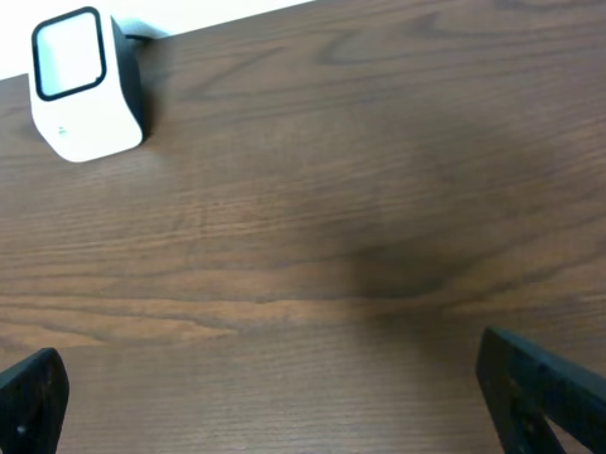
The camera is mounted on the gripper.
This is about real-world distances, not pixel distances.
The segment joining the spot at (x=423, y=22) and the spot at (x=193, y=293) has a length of 32.8cm.
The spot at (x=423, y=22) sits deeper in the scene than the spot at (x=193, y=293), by 9.6cm.
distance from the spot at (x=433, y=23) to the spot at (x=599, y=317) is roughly 28.6cm
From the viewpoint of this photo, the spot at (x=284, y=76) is 39.7cm away.
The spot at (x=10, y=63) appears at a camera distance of 46.3cm.
